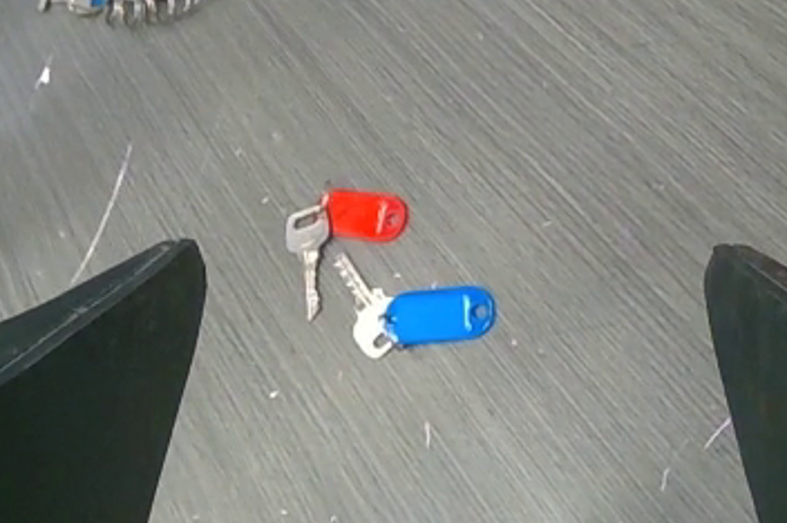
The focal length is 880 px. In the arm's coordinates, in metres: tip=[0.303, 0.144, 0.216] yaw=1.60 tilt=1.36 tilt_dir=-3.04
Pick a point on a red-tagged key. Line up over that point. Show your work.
Red-tagged key: pixel (365, 215)
Going straight down, the gripper lands at: (639, 444)
Error right in the image ≈ -0.114 m
Error up in the image ≈ 0.107 m
Image right, in the arm's axes = (cos(yaw), sin(yaw)) = (cos(1.60), sin(1.60)) = (-0.029, 1.000)
Image up, in the arm's axes = (-sin(yaw), cos(yaw)) = (-1.000, -0.029)
Move = error right × image right + error up × image up = -0.114 × (-0.029, 1.000) + 0.107 × (-1.000, -0.029) = (-0.104, -0.117) m
Goal = tip + move = (0.303, 0.144) + (-0.104, -0.117) = (0.199, 0.027) m
Distance to move = √((-0.104)² + (-0.117)²) = 0.157 m
Already lined up (within 0.02 m)? 0.157 ≥ 0.02, so no
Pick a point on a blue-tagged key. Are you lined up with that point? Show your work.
Blue-tagged key: pixel (428, 316)
Going straight down, the gripper lands at: (639, 444)
Error right in the image ≈ -0.081 m
Error up in the image ≈ 0.056 m
Image right, in the arm's axes = (cos(yaw), sin(yaw)) = (cos(1.60), sin(1.60)) = (-0.029, 1.000)
Image up, in the arm's axes = (-sin(yaw), cos(yaw)) = (-1.000, -0.029)
Move = error right × image right + error up × image up = -0.081 × (-0.029, 1.000) + 0.056 × (-1.000, -0.029) = (-0.054, -0.083) m
Goal = tip + move = (0.303, 0.144) + (-0.054, -0.083) = (0.249, 0.061) m
Distance to move = √((-0.054)² + (-0.083)²) = 0.099 m
Lined up (within 0.02 m)? 0.099 ≥ 0.02, so no
